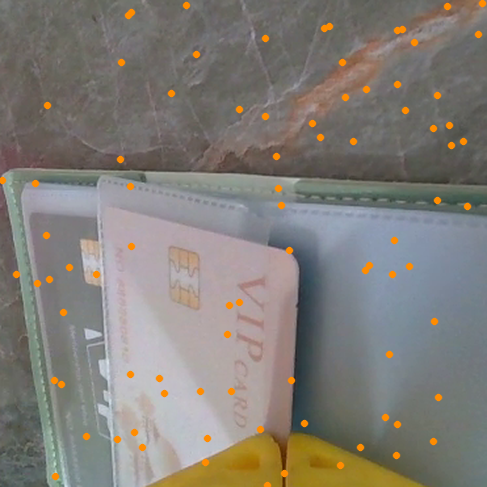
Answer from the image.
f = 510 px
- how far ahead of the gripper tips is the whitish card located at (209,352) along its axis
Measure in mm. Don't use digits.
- twelve millimetres
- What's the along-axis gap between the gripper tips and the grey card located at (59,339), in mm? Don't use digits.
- forty-eight millimetres
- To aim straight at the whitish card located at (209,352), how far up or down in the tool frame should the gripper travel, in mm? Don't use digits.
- fifteen millimetres up
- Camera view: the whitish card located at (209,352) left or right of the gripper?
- left
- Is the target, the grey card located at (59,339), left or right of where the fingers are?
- left
